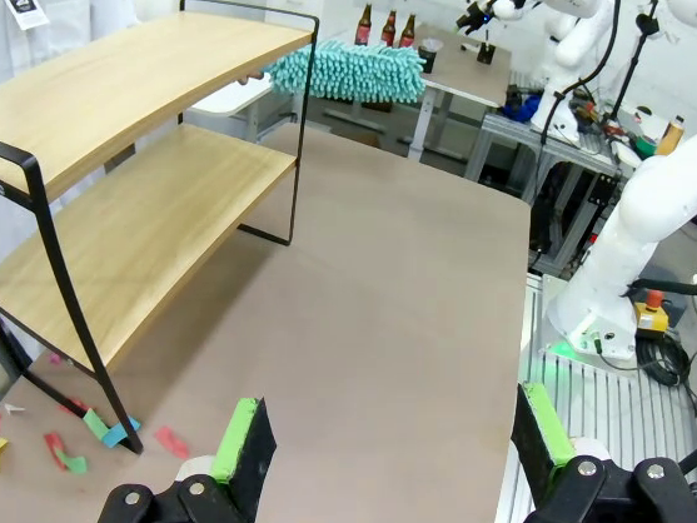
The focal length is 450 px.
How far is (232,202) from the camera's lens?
0.526 meters

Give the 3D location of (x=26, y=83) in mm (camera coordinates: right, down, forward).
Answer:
(-293, -162, 316)

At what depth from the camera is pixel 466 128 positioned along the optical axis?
3.404 metres

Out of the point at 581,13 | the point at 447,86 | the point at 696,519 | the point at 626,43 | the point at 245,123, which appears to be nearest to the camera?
the point at 696,519

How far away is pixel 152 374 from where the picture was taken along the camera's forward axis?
1.692 ft

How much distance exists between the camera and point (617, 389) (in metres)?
0.779

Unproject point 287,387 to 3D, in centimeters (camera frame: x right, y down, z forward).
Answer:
(-7.5, 15.3, 53.8)

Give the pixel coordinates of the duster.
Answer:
(347,70)

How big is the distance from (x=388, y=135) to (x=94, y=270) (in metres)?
2.873

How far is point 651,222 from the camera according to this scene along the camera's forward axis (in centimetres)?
62.2

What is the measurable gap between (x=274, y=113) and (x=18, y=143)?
2.110 m

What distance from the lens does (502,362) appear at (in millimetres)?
614

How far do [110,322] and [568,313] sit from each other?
0.811m

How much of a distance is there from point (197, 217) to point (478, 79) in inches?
70.24

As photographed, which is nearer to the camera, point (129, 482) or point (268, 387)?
point (129, 482)

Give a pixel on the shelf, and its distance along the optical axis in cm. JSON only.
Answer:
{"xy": [133, 209], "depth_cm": 48.9}

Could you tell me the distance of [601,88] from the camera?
2.618 meters

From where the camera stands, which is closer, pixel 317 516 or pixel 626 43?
pixel 317 516

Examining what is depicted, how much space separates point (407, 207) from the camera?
0.863 m
